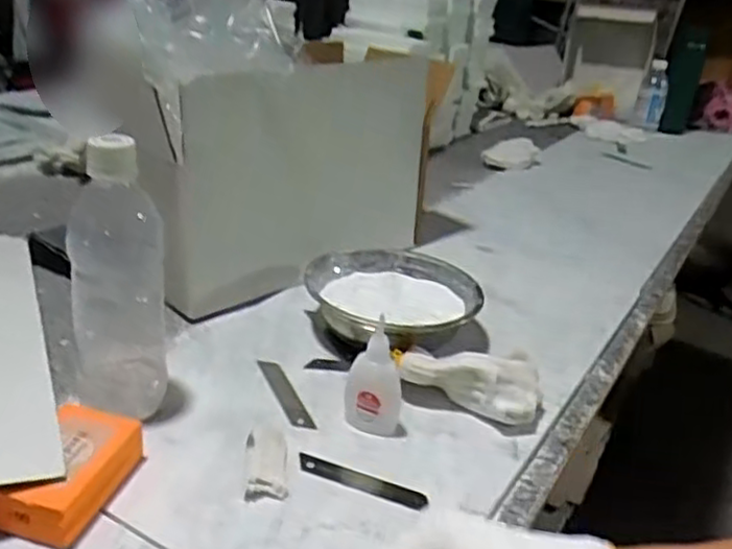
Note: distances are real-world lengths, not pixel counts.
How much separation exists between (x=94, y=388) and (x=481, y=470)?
29.5cm

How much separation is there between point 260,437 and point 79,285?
16.9cm

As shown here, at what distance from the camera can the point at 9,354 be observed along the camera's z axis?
1.899 feet

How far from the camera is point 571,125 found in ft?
6.144

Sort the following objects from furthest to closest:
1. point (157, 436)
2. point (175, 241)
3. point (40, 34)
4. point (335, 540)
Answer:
point (40, 34) > point (175, 241) > point (157, 436) > point (335, 540)

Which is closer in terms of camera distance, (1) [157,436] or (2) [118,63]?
(1) [157,436]

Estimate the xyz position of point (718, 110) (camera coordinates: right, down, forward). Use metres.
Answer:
(0.996, -0.464, 2.082)

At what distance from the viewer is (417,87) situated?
87.2cm

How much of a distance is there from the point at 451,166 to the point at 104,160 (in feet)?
3.062

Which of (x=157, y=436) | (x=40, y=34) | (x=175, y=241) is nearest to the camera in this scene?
(x=157, y=436)

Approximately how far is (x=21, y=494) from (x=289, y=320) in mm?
339

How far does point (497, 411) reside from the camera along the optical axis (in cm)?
59.4

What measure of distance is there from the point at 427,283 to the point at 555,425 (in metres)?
0.214

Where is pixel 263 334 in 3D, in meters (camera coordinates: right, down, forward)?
(-0.098, 0.057, 0.705)

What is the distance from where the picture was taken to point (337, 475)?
0.527m

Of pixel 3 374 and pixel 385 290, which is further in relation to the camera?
pixel 385 290

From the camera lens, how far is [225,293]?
0.748 metres

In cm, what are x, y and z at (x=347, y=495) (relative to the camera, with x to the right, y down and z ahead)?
(-1.3, 15.2, 50.8)

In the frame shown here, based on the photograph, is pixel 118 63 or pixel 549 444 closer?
pixel 549 444

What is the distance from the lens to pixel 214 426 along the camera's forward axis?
1.837ft

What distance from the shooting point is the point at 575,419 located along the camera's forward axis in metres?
0.649

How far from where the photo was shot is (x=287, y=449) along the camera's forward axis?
544mm

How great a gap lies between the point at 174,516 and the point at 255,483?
56 millimetres
